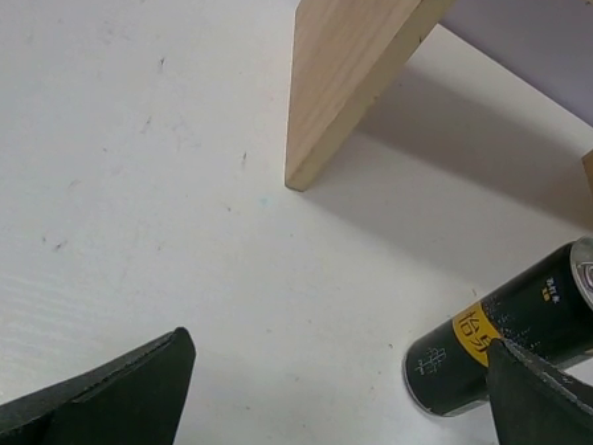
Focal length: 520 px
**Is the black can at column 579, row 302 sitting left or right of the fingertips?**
Right

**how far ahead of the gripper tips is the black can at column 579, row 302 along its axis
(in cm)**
6.5 cm

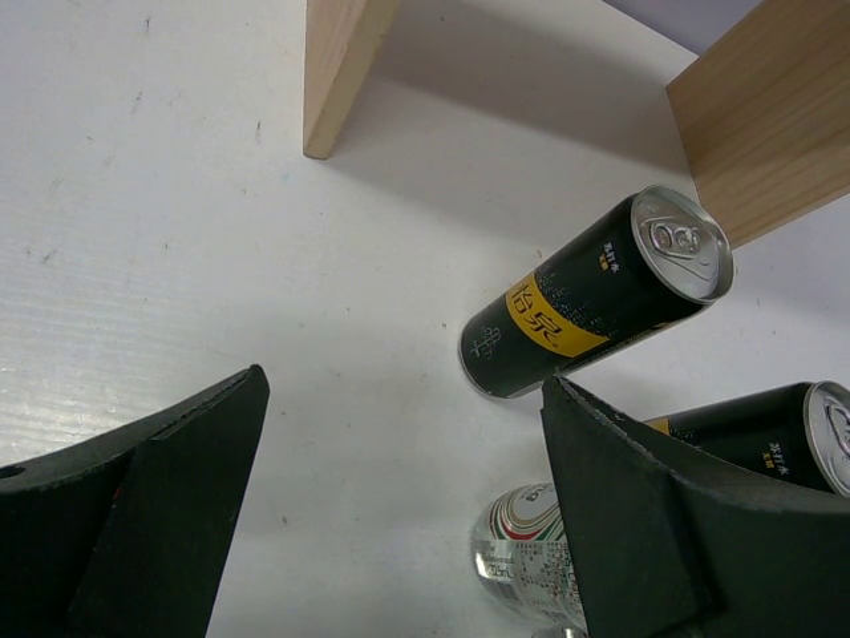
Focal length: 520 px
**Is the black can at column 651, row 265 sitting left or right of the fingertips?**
Right

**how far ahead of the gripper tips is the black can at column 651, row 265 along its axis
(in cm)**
6.1 cm

